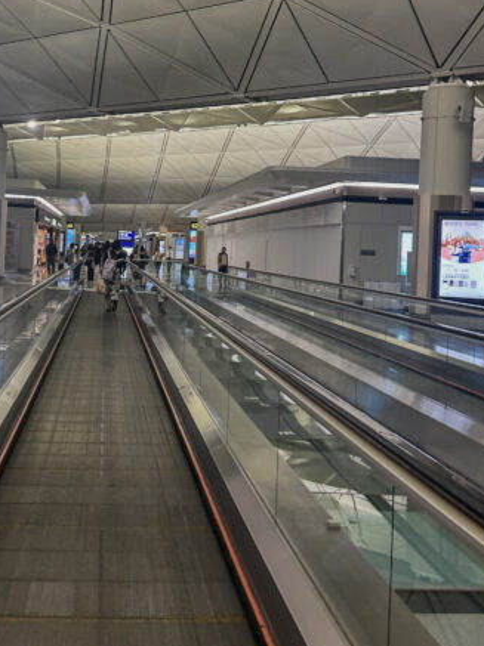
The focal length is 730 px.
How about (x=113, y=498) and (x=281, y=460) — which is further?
(x=113, y=498)

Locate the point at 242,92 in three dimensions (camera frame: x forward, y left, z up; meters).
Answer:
(23.90, 0.00, 7.74)

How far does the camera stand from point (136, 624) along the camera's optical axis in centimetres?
432

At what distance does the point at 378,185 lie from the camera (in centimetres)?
2643

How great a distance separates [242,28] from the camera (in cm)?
2043

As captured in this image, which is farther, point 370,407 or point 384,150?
point 384,150

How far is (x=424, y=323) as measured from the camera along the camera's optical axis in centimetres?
1126

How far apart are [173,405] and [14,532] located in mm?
4041

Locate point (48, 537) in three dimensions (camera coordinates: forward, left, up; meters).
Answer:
(5.53, 1.46, -1.60)

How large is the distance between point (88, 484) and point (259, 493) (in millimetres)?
1997

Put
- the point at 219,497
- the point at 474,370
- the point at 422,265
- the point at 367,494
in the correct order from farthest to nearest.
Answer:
the point at 422,265
the point at 474,370
the point at 219,497
the point at 367,494

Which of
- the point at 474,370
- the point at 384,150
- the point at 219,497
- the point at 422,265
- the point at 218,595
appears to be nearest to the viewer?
the point at 218,595

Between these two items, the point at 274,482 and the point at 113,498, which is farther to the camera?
the point at 113,498

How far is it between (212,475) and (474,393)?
5.04 meters

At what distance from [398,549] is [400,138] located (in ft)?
165

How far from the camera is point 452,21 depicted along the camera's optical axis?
59.8 ft

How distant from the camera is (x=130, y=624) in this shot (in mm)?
4318

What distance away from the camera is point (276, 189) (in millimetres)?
33181

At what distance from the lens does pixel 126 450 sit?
7.87m

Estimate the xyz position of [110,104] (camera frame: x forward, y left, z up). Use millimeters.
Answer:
(26651, 4982, 8294)

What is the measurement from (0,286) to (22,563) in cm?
2494

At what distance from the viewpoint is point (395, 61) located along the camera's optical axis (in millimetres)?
20293

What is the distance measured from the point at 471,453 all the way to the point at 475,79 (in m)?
14.3
